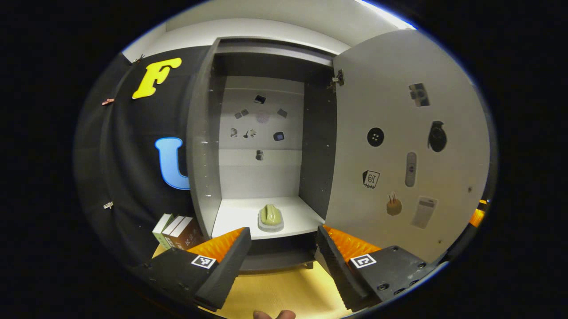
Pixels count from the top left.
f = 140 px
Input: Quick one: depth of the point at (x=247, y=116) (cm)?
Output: Around 58 cm
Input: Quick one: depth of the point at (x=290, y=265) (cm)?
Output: Around 40 cm
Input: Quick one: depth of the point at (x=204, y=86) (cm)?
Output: Around 26 cm
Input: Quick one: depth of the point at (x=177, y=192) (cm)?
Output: Around 61 cm
